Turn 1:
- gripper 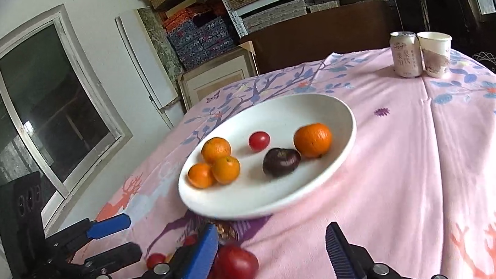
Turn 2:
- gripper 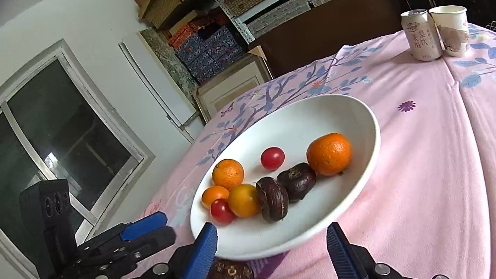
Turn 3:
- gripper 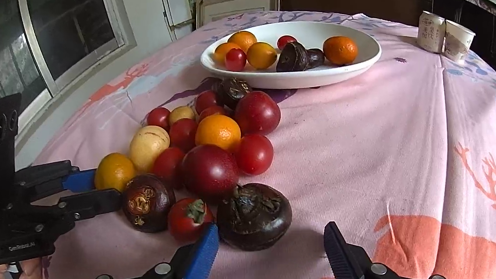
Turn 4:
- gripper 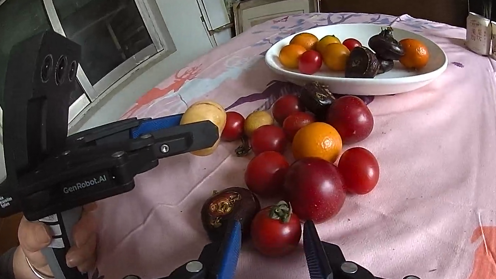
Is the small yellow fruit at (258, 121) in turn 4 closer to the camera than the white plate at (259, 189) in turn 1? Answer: yes
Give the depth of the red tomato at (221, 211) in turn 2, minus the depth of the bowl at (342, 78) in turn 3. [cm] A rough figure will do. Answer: 3
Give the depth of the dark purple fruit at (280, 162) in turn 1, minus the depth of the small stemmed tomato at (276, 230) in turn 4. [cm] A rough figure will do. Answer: 14
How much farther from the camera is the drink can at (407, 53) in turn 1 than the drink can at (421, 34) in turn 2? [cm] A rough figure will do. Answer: 7
